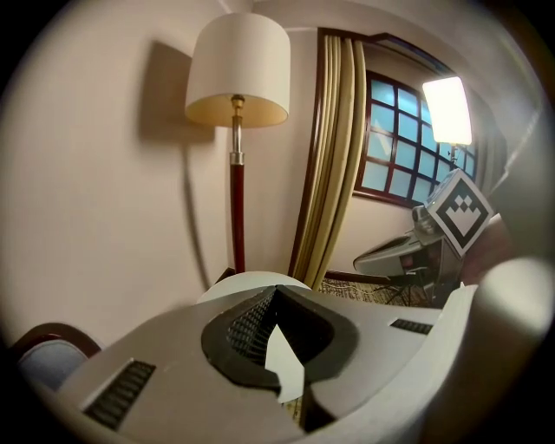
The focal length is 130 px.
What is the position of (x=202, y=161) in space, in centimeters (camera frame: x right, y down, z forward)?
(-39.0, -32.0, 62.5)

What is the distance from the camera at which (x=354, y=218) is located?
104.7 centimetres

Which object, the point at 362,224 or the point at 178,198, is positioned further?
the point at 362,224

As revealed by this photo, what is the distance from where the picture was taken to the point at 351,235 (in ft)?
3.625

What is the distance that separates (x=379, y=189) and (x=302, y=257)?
0.906 metres

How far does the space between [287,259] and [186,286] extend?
73.5cm

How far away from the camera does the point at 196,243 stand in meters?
0.713

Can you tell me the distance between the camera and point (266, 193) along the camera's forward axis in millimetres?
860

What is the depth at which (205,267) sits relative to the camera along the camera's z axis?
83.8cm

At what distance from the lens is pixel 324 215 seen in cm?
85.8

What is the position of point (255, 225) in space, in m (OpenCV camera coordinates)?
(-0.140, 0.034, 0.963)

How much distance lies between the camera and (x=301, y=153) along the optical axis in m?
0.724

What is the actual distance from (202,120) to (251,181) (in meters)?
0.469

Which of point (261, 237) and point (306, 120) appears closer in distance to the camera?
point (306, 120)

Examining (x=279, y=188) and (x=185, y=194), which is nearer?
(x=185, y=194)

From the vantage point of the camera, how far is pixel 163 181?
1.411ft

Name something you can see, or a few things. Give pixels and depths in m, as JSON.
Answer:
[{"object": "table", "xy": [246, 283], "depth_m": 0.524}]

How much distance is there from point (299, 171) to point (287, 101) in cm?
42.1
